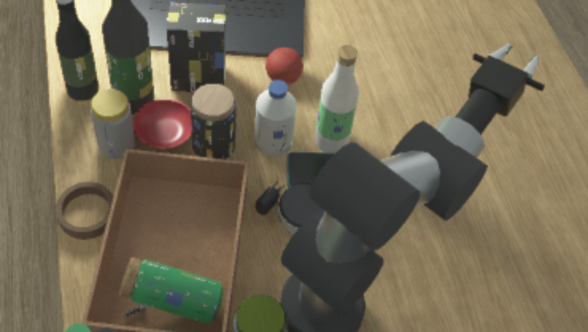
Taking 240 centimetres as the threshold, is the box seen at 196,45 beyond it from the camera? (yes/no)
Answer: No.
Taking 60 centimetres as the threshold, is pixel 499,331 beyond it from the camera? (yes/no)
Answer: Yes.
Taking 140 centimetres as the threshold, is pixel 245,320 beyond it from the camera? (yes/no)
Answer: No.
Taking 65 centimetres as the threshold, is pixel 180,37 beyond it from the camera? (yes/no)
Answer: Yes.
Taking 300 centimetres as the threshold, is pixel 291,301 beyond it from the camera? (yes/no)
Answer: No.
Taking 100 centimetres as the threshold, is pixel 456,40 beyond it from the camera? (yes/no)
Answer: Yes.
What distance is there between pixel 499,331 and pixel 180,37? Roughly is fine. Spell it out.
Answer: Sixty-eight centimetres.
